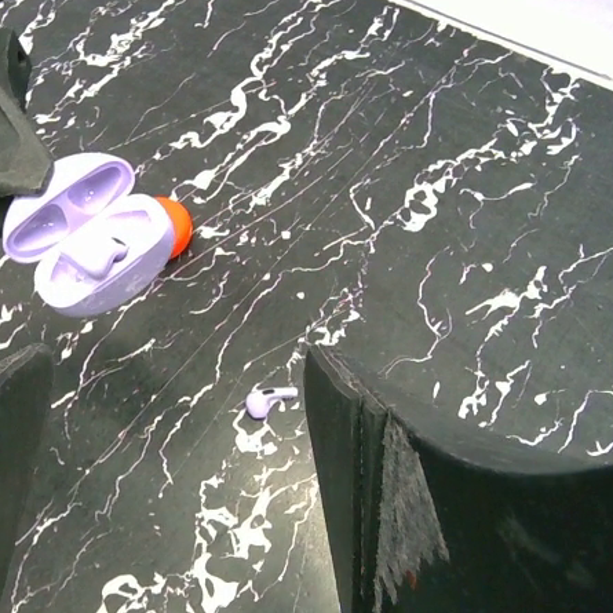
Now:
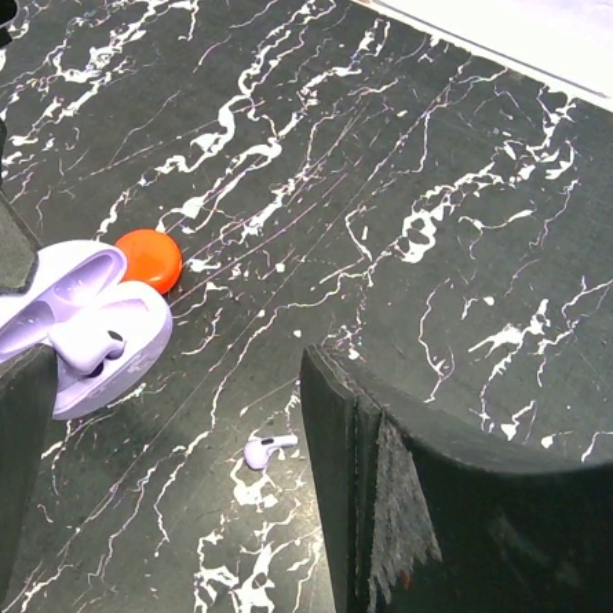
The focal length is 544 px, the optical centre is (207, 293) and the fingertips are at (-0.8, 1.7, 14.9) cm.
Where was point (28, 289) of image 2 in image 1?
[44, 192]
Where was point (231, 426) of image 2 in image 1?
[234, 380]
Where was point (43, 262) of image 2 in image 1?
[58, 170]
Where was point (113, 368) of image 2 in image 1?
[117, 269]
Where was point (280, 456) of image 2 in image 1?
[280, 408]
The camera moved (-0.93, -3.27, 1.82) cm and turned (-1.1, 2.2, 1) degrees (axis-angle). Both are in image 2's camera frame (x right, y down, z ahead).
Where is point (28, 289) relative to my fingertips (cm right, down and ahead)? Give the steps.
Same point in image 1: (44, 192)
Lens distortion: small
Corrected for the turn = (44, 192) rotated by (1.1, -2.2, -1) degrees = (18, 183)
Shift in y = 183 - 289 = -106 px
Pixels from centre = 183 - 293 = -110 px
Depth = (focal length · move down - pixels from centre · move ahead) / shift = (544 · (-3.27) - (-110) · 1.82) / (-106) = (-1778.88 - (-200.2)) / (-106) = -1578.68 / (-106) = 14.9 cm
Right of the camera = (x - centre x) · depth / focal length = (28 - 207) · 14.9 / 544 = -4.9 cm
Down from the camera = (y - centre y) · depth / focal length = (289 - 293) · 14.9 / 544 = -0.1 cm
Offset = (right, down, depth) - fingertips = (-4.9, -0.1, 14.9) - (-0.8, 1.7, 14.9) = (-4.1, -1.8, 0.0) cm
Is that point where the fingertips would close? maybe
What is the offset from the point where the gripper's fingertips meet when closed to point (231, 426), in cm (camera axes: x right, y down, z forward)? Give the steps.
Same point in image 1: (234, 380)
Lens distortion: small
Corrected for the turn = (234, 380) rotated by (1.1, -2.2, -1) degrees = (214, 369)
Shift in y = 369 - 426 = -57 px
Pixels from centre = 369 - 293 = 76 px
Depth = (focal length · move down - pixels from centre · move ahead) / shift = (544 · (-3.27) - 76 · 1.82) / (-57) = (-1778.88 - 138.32) / (-57) = -1917.2 / (-57) = 33.6 cm
Right of the camera = (x - centre x) · depth / focal length = (231 - 207) · 33.6 / 544 = 1.5 cm
Down from the camera = (y - centre y) · depth / focal length = (426 - 293) · 33.6 / 544 = 8.2 cm
Offset = (right, down, depth) - fingertips = (1.5, 8.2, 33.6) - (-0.8, 1.7, 14.9) = (2.3, 6.5, 18.7) cm
Is that point where the fingertips would close? no
